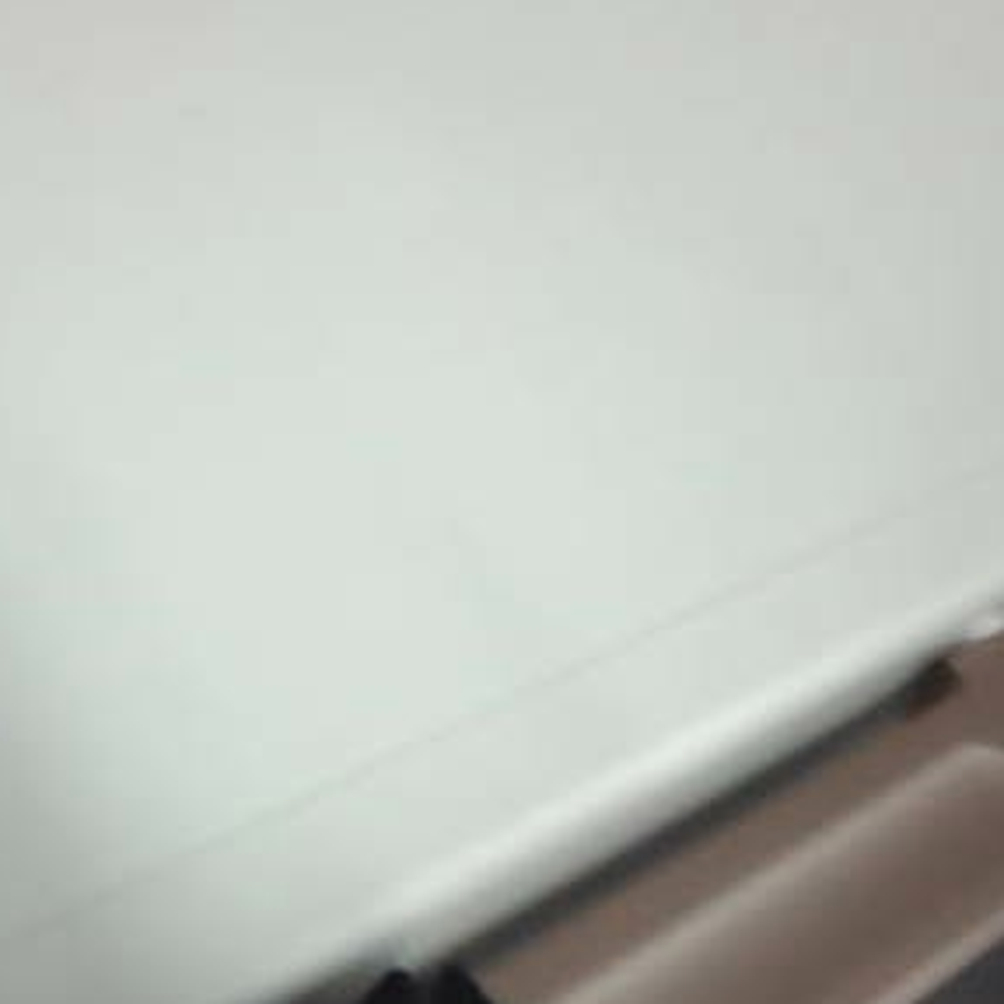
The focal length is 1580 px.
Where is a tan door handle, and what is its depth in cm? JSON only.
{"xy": [718, 970], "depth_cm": 14.2}
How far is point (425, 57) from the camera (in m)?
0.192
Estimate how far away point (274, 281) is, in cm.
16.3
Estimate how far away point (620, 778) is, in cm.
13.7
